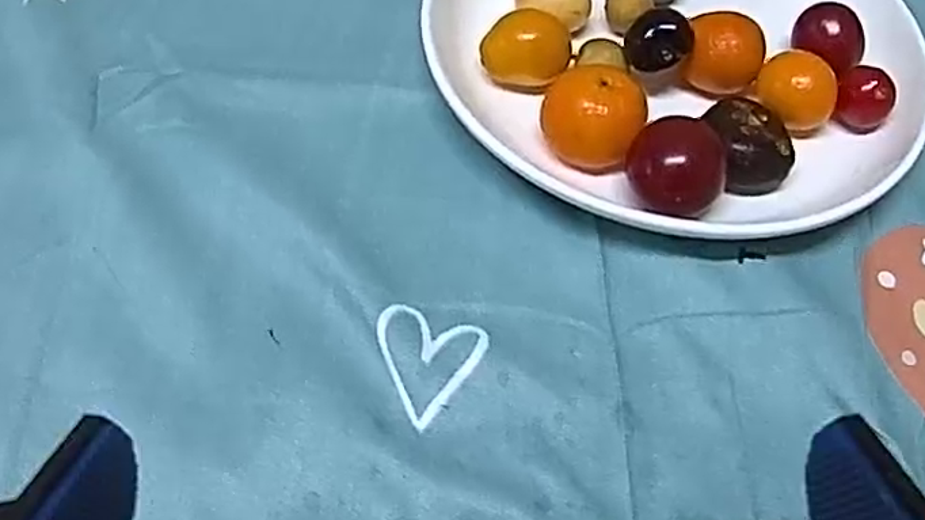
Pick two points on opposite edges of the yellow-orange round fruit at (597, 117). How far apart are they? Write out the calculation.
True size ≈ 4.1 cm
Endpoints: (547, 89), (633, 138)
Size in pixels = √((633 - 547)² + (138 - 89)²) = 99 px
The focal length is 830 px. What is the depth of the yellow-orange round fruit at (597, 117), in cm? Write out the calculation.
Distance from the camera = focal length × true size / size in pixels = 830 × 4.1 / 99 = 34.4 cm
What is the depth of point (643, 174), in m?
0.325
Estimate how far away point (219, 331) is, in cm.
31.9
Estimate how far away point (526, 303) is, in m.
0.327
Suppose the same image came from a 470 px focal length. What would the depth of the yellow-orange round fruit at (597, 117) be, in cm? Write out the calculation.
Distance from the camera = focal length × true size / size in pixels = 470 × 4.1 / 99 = 19.5 cm
